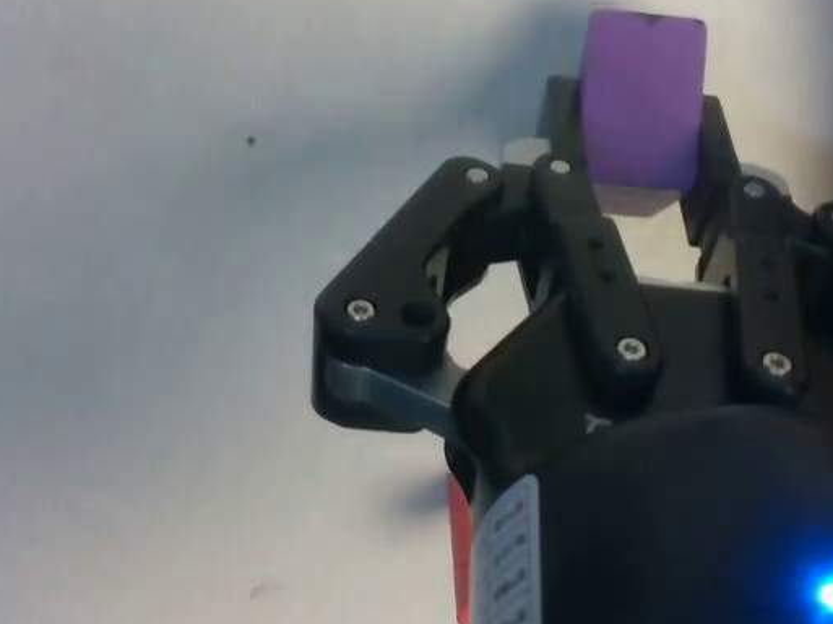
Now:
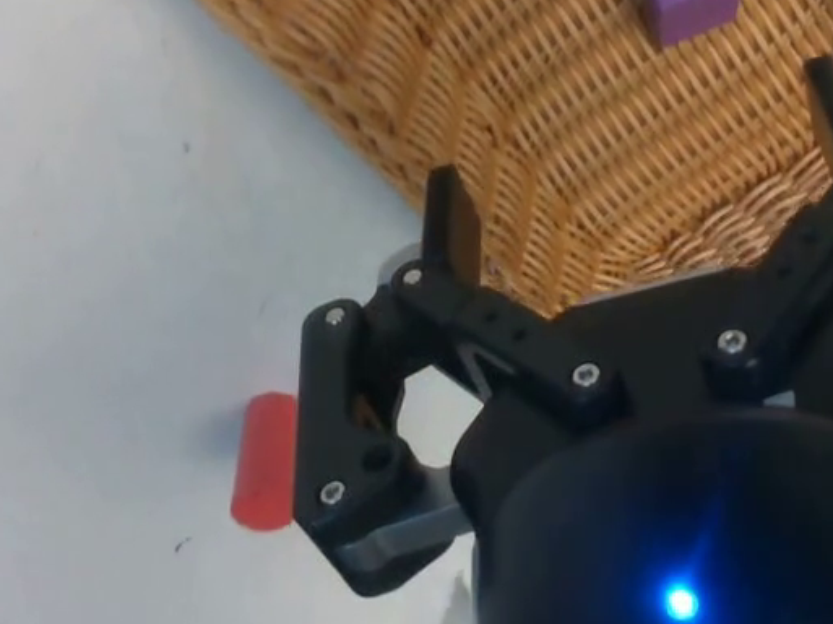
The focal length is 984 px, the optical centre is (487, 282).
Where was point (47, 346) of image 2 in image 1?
[295, 327]
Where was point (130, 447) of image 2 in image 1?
[299, 469]
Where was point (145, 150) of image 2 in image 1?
hidden
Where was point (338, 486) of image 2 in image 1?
moved
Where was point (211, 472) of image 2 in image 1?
[370, 521]
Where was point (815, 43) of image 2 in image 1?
out of view
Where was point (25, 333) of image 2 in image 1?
[280, 303]
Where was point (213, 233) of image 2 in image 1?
hidden
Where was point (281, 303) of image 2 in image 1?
hidden
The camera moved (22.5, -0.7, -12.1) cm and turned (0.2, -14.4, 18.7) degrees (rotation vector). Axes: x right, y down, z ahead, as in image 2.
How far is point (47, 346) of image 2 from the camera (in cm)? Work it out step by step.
Same point in image 1: (295, 327)
Lens distortion: small
With the camera's turn undone = (295, 327) rotated by (-0.2, 14.4, -18.7) degrees = (565, 348)
Shift in x = 565 - 47 = 518 px
Pixels from centre = 565 - 487 = 78 px
Depth = (focal length * move right - pixels from centre * move ahead) / shift = (984 * 22.5 - 78 * (-12.1)) / 518 = (22140 - (-943.8)) / 518 = 23083.8 / 518 = 44.6 cm
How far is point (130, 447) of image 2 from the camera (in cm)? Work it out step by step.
Same point in image 1: (299, 469)
Lens distortion: small
With the camera's turn undone = (299, 469) rotated by (-0.2, 14.4, -18.7) degrees = (614, 481)
Shift in x = 614 - 130 = 484 px
Pixels from centre = 614 - 487 = 127 px
Depth = (focal length * move right - pixels from centre * move ahead) / shift = (984 * 22.5 - 127 * (-12.1)) / 484 = (22140 - (-1536.7)) / 484 = 23676.7 / 484 = 48.9 cm
